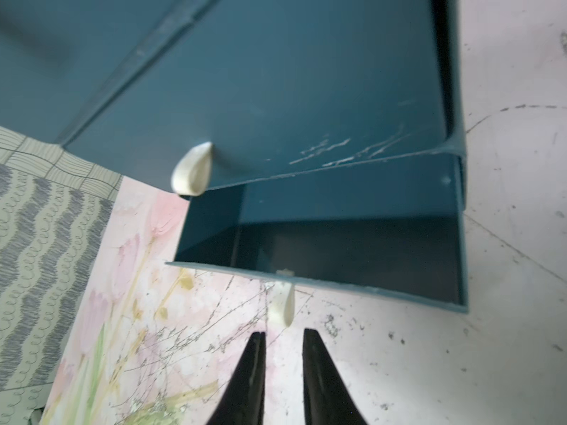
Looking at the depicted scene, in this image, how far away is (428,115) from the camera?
68 mm

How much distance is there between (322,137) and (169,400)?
28.3cm

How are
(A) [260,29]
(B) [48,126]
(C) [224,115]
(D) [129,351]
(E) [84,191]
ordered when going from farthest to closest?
(E) [84,191] → (D) [129,351] → (B) [48,126] → (C) [224,115] → (A) [260,29]

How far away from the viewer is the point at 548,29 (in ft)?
0.460

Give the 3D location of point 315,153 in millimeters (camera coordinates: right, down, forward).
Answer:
(13, -22, 95)

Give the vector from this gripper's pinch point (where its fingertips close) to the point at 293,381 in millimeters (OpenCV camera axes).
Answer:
(8, 61, 73)

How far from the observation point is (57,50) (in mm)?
69

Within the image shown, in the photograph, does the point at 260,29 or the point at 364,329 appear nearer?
the point at 260,29

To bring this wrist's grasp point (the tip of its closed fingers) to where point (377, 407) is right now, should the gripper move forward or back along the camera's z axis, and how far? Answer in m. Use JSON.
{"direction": "forward", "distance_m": 0.041}

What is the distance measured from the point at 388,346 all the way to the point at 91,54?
0.595ft

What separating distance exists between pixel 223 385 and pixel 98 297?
35.5 centimetres

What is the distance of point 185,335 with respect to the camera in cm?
25.3

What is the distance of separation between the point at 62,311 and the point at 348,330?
0.608 meters

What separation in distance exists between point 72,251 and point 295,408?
569 millimetres

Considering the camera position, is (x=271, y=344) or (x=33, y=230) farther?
(x=33, y=230)

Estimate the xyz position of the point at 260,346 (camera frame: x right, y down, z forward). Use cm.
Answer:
(-0.8, 4.5, 8.6)

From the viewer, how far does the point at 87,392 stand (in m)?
0.346

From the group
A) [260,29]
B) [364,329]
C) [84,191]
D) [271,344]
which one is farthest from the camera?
[84,191]

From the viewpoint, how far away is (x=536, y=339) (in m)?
0.109

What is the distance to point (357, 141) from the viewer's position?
0.275 ft

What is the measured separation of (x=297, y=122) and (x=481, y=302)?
12.7 cm

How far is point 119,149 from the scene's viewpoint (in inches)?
4.76

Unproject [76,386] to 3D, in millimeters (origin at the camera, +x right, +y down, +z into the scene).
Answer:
(-325, 255, 373)

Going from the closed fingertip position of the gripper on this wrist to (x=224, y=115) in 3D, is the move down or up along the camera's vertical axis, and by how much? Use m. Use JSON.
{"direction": "up", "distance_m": 0.082}

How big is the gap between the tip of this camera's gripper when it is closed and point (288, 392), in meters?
0.100

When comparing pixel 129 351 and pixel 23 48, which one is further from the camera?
pixel 129 351

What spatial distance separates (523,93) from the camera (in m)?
0.138
